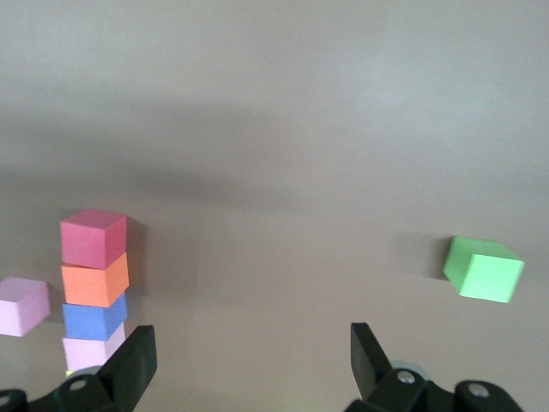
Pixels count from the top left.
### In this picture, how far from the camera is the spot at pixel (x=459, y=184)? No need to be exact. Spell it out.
seventeen inches

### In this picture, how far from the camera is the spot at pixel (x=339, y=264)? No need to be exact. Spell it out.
nineteen inches

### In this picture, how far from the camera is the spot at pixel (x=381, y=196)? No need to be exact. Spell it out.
eighteen inches

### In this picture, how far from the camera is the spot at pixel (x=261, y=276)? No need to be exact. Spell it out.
twenty inches

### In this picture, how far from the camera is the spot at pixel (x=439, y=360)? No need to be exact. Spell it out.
twenty-one inches

